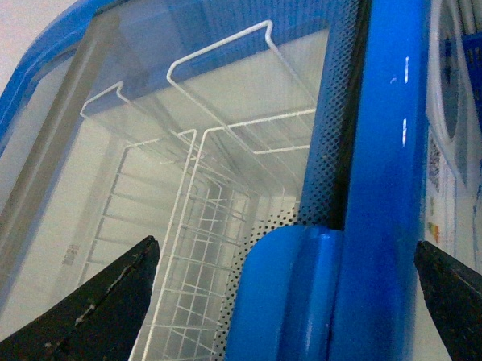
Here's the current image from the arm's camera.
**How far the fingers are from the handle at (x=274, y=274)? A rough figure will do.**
3cm

